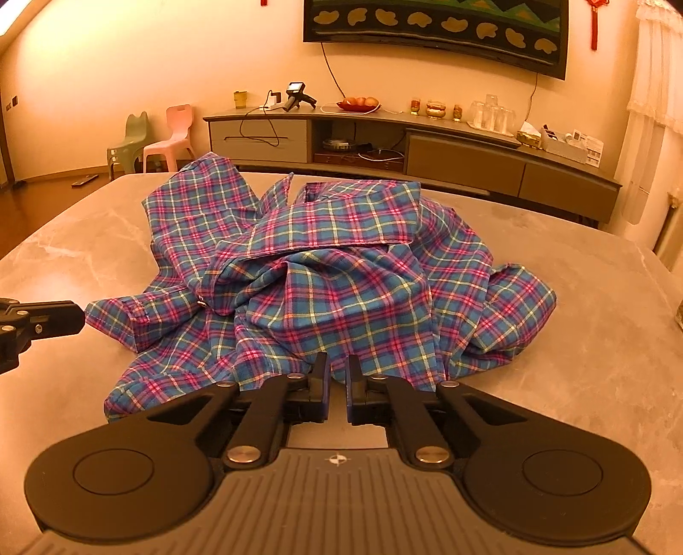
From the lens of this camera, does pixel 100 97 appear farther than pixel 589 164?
Yes

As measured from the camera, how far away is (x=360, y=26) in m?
1.225

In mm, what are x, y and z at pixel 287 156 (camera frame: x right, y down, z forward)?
(-279, -682, 1523)

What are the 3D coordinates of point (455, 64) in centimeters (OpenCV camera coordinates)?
(59.5, -118.1, 129.7)

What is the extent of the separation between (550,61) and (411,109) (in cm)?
84.4

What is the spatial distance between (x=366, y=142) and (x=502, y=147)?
0.706m

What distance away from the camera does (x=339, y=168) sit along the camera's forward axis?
1.492 meters

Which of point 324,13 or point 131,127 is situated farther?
point 131,127

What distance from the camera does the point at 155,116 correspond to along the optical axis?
73.42 inches

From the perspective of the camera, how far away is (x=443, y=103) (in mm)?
1450

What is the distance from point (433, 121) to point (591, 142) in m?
0.945

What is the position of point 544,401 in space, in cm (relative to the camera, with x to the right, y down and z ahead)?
(14.6, 8.0, 18.8)

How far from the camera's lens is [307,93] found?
1595 mm

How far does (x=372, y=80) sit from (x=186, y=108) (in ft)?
4.157

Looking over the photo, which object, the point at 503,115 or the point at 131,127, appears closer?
the point at 503,115

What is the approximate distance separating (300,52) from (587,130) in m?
1.700

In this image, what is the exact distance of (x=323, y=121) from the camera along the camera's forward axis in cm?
147.6

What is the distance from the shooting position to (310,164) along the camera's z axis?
1516 mm

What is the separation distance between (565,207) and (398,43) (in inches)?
46.08

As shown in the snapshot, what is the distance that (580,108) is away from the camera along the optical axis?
1.189 m

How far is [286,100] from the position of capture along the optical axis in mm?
1585
